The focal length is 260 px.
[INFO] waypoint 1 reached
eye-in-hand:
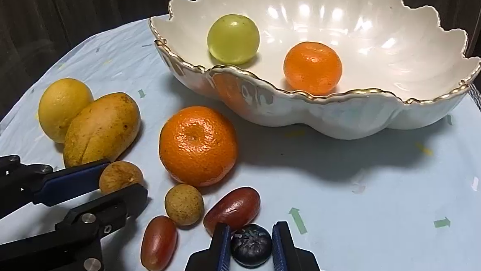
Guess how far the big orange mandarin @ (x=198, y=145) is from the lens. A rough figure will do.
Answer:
5 inches
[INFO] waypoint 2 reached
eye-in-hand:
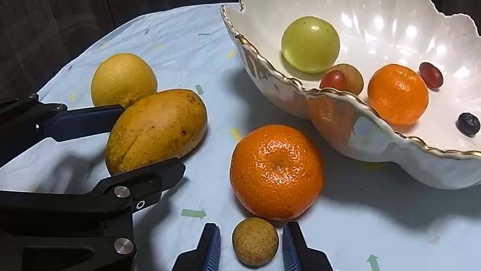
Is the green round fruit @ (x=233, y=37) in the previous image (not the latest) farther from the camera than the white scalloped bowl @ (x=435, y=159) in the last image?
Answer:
Yes
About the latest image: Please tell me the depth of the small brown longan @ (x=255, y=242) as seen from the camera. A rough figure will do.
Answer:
4 inches
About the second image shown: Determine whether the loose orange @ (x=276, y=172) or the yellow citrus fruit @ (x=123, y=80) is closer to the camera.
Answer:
The loose orange
